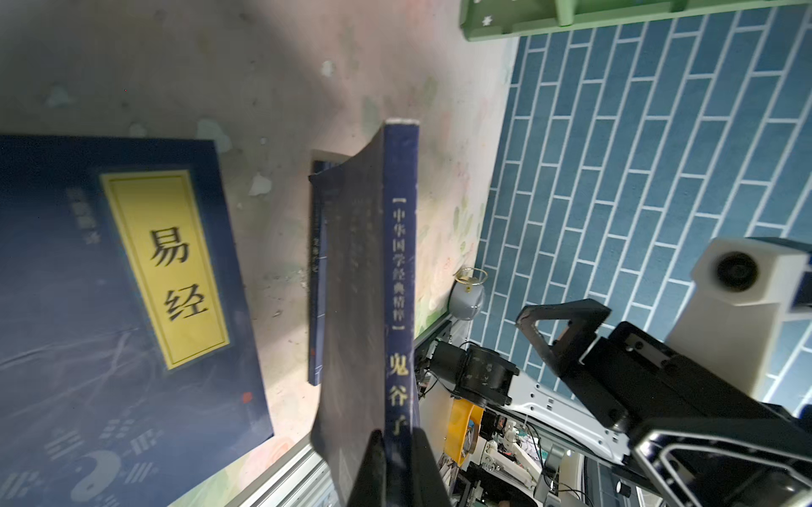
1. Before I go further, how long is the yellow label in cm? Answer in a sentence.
The overall length of the yellow label works out to 8.8 cm.
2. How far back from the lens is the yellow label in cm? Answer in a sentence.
Measured from the camera, the yellow label is 12.5 cm away.
